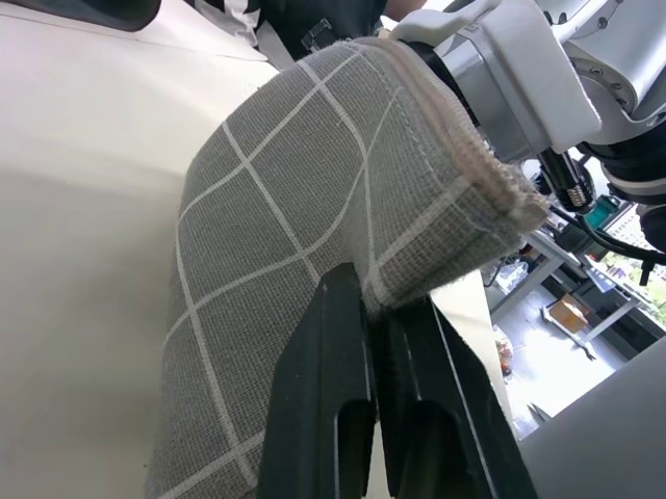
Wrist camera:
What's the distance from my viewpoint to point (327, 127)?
12.2 cm

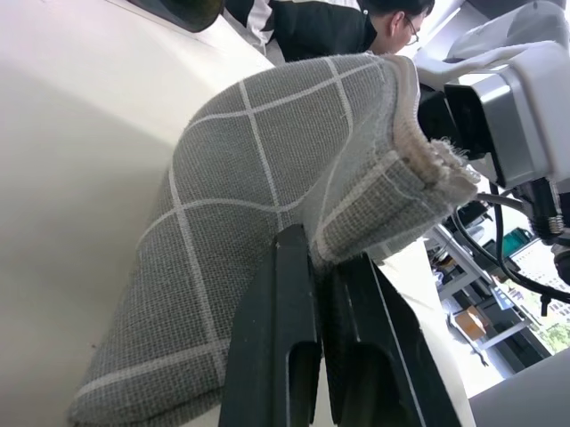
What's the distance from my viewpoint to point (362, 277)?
6.5 cm

